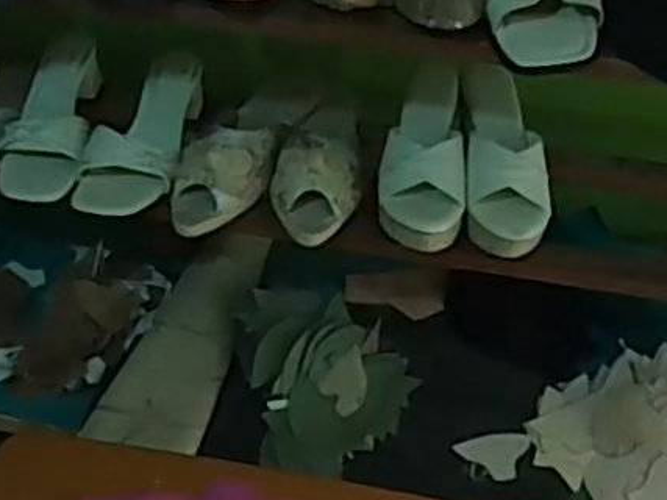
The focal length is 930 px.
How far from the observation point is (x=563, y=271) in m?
0.912

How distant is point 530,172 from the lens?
2.928 feet

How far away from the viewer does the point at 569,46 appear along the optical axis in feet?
2.385

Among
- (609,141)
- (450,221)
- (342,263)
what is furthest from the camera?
(342,263)

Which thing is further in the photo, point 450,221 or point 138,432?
point 138,432

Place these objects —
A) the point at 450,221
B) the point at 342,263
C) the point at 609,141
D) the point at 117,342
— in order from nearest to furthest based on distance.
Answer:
the point at 450,221 < the point at 609,141 < the point at 117,342 < the point at 342,263

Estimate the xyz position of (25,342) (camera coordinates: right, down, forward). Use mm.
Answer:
(-364, 110, 1096)

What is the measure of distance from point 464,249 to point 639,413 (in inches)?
11.45

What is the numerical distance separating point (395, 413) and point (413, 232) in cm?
25.9

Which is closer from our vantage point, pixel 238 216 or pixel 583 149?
pixel 238 216

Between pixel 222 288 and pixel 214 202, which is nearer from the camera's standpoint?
pixel 214 202

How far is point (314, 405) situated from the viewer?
1016 millimetres

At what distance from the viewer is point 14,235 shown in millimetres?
1257

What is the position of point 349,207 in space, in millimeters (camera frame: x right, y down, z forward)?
(15, -42, 903)

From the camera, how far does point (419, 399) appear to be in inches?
41.91

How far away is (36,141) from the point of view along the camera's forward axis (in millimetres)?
937

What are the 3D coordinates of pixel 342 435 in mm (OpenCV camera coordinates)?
(10, 201, 1014)

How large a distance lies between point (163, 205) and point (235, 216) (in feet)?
0.251

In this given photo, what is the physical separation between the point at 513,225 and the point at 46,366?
55.4 cm

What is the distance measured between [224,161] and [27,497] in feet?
1.185

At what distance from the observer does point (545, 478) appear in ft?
3.285

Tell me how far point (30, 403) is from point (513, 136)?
1.978 feet

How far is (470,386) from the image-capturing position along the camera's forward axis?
1.081 metres
